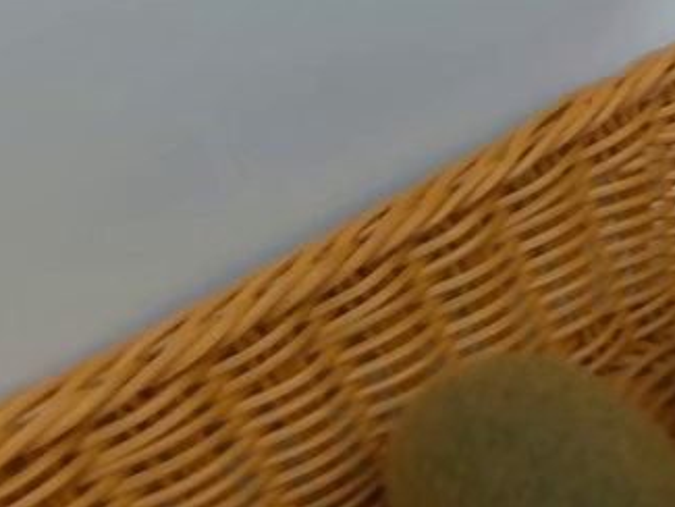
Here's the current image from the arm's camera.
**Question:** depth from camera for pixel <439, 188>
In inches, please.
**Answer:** 10.2 inches

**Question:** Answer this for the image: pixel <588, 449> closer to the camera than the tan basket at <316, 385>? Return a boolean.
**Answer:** true

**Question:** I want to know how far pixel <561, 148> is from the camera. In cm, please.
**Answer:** 27.0 centimeters

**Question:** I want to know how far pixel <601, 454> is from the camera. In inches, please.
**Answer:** 8.4 inches

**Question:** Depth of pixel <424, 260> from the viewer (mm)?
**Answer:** 259 millimeters

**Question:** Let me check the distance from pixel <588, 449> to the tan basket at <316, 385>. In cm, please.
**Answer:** 6.2 centimeters

